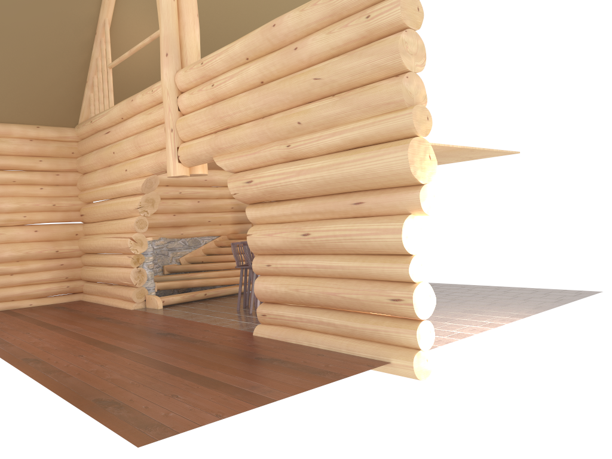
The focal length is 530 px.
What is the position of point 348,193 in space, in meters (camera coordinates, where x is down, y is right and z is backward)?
(-0.44, 0.53, -6.57)

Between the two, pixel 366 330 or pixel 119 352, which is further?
pixel 119 352

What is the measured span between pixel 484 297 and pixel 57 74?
35.3 ft

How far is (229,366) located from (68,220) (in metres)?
9.12

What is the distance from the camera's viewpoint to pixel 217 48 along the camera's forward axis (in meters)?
14.4

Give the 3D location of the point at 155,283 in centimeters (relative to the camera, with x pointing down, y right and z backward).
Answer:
(119, -333, -1170)

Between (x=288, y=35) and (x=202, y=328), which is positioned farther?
(x=202, y=328)

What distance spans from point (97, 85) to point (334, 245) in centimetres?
907

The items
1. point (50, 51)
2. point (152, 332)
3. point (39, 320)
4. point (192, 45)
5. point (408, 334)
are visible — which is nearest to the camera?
point (408, 334)

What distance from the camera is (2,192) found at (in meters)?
12.4

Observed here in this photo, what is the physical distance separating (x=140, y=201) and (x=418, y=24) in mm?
7117

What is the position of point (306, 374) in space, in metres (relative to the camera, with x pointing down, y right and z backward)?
(1.53, 0.01, -5.61)

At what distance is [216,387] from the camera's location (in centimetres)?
532

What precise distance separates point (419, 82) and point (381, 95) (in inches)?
17.8

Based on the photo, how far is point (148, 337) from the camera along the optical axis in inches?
318

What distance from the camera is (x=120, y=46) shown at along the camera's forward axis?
42.3 feet

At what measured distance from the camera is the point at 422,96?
594 centimetres

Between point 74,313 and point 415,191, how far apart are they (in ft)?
27.7

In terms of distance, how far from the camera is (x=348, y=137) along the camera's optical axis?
250 inches

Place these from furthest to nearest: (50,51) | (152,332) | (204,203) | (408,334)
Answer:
(204,203), (50,51), (152,332), (408,334)

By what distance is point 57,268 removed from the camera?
13.2 meters

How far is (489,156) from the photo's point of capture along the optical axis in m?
13.4

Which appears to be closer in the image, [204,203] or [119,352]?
[119,352]
